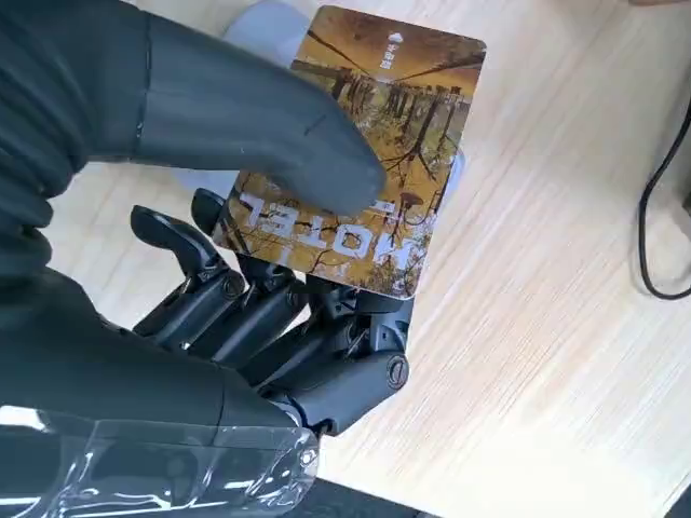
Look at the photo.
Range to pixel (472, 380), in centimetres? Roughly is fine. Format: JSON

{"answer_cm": 31}

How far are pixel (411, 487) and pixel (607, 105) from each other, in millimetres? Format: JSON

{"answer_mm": 283}

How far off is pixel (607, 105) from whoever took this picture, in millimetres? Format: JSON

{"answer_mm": 271}

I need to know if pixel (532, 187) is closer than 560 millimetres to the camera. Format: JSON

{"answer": true}

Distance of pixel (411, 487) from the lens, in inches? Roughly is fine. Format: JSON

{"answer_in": 13}

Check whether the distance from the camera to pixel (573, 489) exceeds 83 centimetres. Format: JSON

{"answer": false}

